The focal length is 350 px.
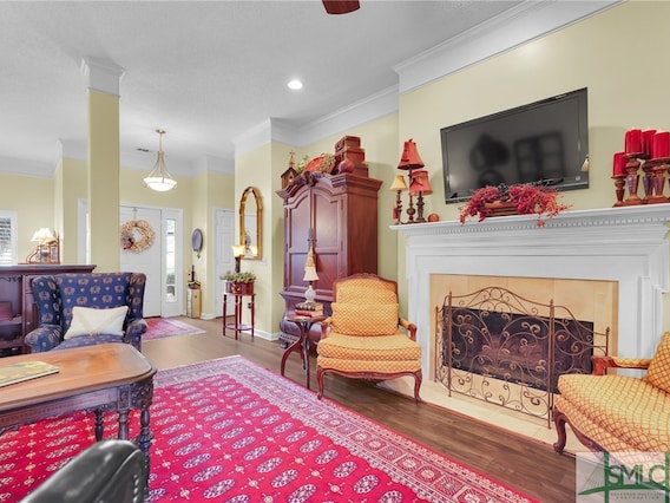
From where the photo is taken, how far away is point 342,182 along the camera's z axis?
3886mm

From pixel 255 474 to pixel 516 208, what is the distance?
2.44 meters

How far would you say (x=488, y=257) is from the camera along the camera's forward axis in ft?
9.60

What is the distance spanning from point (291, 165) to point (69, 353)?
334 cm

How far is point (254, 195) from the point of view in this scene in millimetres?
5301

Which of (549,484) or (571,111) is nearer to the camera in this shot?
(549,484)

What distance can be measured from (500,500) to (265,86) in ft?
13.4

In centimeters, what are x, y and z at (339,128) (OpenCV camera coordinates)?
(5, -167, 475)

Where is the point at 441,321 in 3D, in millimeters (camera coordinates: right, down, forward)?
(969, 640, 3256)

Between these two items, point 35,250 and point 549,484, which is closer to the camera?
point 549,484

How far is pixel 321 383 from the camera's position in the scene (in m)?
2.84

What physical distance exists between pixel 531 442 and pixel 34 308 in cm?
444

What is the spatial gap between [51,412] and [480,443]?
7.67 feet

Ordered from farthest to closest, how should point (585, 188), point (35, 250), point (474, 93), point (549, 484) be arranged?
1. point (35, 250)
2. point (474, 93)
3. point (585, 188)
4. point (549, 484)

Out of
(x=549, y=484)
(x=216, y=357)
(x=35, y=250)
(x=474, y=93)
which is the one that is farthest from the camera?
(x=35, y=250)

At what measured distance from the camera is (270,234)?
509cm

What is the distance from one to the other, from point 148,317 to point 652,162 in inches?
284

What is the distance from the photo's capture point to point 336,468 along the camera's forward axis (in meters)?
1.93

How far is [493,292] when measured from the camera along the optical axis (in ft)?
9.67

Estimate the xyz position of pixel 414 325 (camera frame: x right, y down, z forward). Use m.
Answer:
(0.70, 0.65, 3.15)

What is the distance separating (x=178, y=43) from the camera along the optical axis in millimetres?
3110

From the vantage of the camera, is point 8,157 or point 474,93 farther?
point 8,157

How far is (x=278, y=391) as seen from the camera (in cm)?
297
